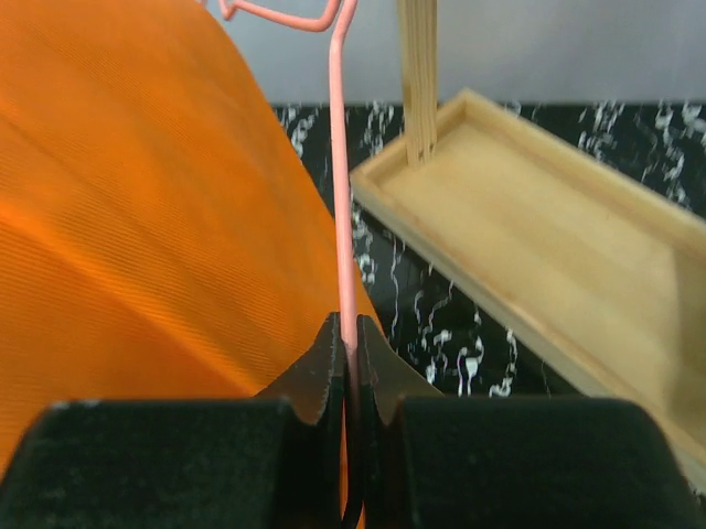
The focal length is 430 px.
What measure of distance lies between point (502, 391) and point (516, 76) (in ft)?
1.57

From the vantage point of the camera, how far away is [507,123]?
2.033 ft

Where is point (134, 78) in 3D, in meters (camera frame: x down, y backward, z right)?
(-0.068, -0.152, -0.079)

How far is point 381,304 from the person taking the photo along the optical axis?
1.843 ft

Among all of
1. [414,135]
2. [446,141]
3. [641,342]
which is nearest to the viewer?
[641,342]

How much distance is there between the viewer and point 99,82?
13.9 cm

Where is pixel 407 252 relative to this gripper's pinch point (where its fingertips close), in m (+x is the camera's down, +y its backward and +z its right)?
(-0.042, -0.444, 0.070)

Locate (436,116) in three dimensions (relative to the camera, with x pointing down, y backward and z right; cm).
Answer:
(-21.5, -60.5, 11.1)

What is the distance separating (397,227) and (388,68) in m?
0.28

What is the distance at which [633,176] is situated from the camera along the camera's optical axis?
598mm

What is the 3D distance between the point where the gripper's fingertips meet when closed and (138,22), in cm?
14.2

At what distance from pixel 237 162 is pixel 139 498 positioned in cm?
16.8

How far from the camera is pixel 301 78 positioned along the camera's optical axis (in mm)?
734

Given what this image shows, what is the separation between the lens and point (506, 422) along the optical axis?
33 mm

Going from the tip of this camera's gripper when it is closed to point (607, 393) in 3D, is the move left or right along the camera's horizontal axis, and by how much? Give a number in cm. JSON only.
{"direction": "right", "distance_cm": 25.3}

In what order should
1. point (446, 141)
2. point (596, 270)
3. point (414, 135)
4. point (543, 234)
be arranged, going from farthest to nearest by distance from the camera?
point (446, 141)
point (414, 135)
point (543, 234)
point (596, 270)

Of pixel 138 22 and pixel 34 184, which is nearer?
pixel 34 184

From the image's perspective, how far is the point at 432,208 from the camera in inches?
24.18

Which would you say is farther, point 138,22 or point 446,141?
point 446,141

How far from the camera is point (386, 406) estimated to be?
0.237ft

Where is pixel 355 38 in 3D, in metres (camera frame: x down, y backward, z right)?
(-0.351, -0.651, -0.003)

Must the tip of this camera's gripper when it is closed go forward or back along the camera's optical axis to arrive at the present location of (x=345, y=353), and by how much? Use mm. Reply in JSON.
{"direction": "back", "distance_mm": 34}

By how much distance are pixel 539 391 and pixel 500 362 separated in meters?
0.05

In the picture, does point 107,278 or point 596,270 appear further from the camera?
point 596,270

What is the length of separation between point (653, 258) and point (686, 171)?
0.535 ft

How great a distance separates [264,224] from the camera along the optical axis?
0.18 m

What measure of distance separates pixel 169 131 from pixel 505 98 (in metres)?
0.67
